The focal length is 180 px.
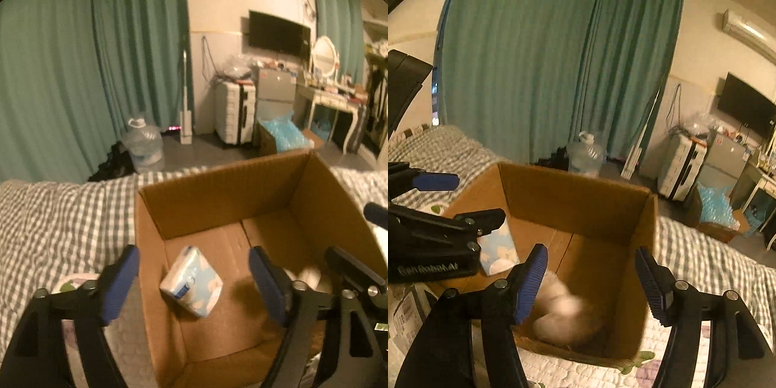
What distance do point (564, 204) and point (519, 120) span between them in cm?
125.3

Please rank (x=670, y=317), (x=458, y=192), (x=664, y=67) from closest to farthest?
(x=670, y=317), (x=458, y=192), (x=664, y=67)

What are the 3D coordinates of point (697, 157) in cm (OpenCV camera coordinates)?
(94.0, -30.9, 127.3)

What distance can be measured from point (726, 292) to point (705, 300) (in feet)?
0.039

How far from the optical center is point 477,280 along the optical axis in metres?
0.203

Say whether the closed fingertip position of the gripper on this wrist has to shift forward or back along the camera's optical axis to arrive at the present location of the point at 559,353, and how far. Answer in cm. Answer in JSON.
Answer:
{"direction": "back", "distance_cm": 4.5}

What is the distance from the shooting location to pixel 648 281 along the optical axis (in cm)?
8.2

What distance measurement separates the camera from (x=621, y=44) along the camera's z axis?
1.408 m

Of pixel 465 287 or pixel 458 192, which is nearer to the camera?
pixel 465 287

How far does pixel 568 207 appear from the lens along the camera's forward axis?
0.255 m

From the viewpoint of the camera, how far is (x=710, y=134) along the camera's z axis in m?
1.197

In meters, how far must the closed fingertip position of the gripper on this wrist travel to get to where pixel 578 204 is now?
0.123

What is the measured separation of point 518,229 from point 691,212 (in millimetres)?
1415

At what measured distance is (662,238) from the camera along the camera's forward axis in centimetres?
29.7

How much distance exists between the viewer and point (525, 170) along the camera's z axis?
238mm

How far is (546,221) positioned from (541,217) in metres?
0.011

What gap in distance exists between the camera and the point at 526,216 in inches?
11.56

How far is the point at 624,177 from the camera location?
6.213 feet

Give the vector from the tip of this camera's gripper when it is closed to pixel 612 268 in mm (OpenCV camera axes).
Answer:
(35, 64, 114)

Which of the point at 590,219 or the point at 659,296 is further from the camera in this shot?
the point at 590,219

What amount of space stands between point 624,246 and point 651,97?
1.838 meters

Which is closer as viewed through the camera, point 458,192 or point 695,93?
point 458,192

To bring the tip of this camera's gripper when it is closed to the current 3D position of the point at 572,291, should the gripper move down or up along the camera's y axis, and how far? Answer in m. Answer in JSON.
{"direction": "down", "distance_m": 0.084}

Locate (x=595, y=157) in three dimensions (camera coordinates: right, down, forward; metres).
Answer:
(0.104, -0.291, 1.446)

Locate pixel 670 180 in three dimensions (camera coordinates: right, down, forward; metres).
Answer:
(0.772, -0.119, 1.487)

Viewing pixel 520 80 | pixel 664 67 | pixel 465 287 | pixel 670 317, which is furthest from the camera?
pixel 664 67

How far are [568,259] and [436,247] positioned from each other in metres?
0.198
